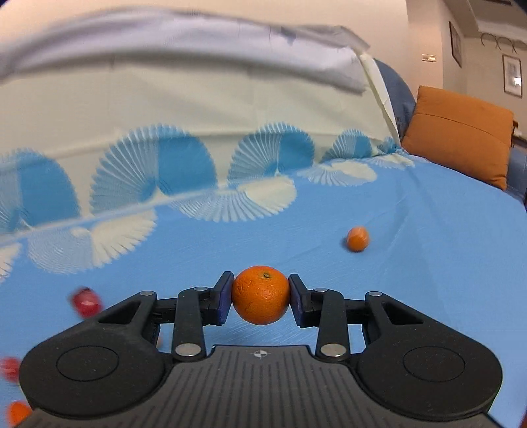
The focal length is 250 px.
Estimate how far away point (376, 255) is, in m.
0.32
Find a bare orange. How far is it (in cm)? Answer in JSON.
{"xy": [261, 294], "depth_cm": 12.1}
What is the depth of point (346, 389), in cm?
4.2
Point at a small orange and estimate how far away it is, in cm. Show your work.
Pixel: (358, 238)
Opposite edges: (357, 226), (357, 252)
Span in pixels = 252 - 226 = 26 px
Actual span ≈ 3.8 cm
Depth = focal length × actual span / span in pixels = 250 × 3.8 / 26 = 36.5 cm
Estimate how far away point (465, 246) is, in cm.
31.9
